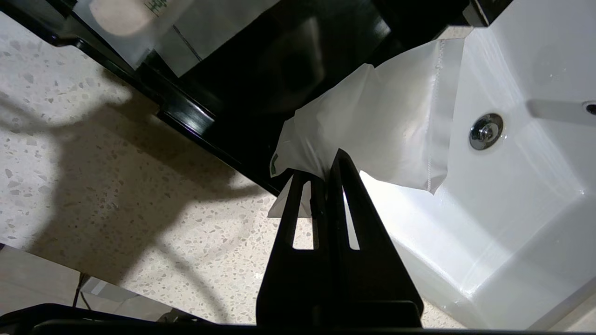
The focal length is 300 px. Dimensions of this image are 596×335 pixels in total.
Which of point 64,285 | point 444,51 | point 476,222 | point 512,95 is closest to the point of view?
point 444,51

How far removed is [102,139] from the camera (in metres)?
0.18

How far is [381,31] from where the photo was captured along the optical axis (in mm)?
187

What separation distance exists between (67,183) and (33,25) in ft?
0.35

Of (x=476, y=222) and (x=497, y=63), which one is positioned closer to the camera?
(x=497, y=63)

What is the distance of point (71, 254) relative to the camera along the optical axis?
209mm

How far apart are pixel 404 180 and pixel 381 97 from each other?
0.139ft

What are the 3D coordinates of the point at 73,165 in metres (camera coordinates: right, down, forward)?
(-0.138, -0.003, 0.185)

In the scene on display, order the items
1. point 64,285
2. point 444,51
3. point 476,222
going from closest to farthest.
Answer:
point 444,51
point 476,222
point 64,285

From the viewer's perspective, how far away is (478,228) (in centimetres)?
51.5

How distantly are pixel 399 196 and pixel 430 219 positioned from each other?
0.09 meters

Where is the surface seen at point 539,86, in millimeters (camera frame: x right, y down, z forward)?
(295, -101, 363)

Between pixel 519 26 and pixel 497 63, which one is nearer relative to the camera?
pixel 519 26

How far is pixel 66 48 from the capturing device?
161 mm

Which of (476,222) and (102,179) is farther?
(476,222)

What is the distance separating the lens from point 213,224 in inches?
8.94

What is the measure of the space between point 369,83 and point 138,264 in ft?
0.68

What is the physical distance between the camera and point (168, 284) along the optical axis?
0.24 m

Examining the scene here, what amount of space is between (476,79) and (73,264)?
0.45 metres

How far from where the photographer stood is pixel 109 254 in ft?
0.71

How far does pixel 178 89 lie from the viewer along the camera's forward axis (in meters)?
0.17

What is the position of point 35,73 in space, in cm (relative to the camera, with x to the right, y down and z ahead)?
(-14.0, -5.2, 16.2)

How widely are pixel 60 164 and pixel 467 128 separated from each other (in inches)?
17.77
